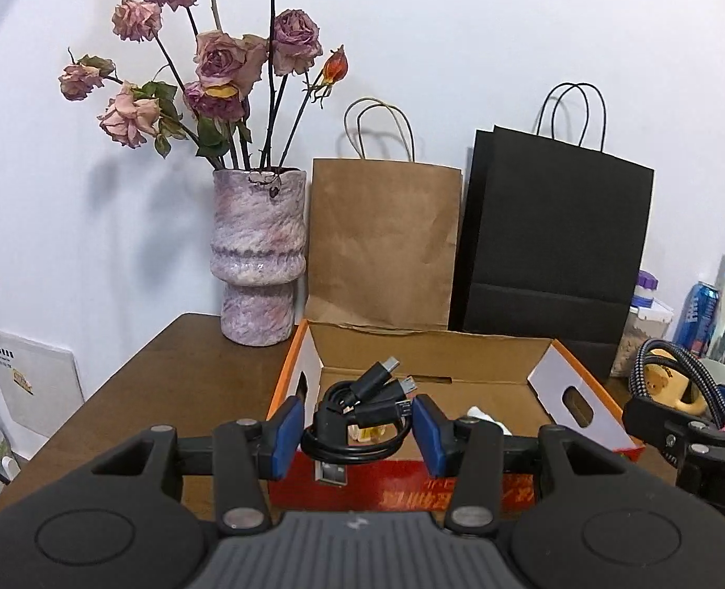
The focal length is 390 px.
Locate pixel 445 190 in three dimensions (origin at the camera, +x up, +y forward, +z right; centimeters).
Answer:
(14.0, 50.3, 11.2)

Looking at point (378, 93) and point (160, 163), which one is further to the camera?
point (160, 163)

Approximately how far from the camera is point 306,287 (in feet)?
1.980

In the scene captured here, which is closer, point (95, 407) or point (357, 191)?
point (95, 407)

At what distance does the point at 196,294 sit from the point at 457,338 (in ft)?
1.445

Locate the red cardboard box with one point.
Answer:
(405, 487)

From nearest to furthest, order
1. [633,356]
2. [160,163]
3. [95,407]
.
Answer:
[95,407] → [633,356] → [160,163]

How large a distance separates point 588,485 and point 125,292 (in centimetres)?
76.7

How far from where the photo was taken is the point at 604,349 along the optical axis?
1.614ft

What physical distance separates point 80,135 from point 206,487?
672mm

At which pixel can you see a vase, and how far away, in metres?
(258, 255), 0.475 metres

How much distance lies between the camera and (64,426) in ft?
1.006

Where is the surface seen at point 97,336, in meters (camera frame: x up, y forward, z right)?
(-0.084, 0.685, -0.560)

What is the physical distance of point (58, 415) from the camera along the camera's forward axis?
76.2cm

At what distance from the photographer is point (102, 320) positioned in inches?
26.45

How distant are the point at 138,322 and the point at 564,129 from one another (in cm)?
82.2

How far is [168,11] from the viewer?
472 mm

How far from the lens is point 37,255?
63.3 centimetres

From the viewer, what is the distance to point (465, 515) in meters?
0.059
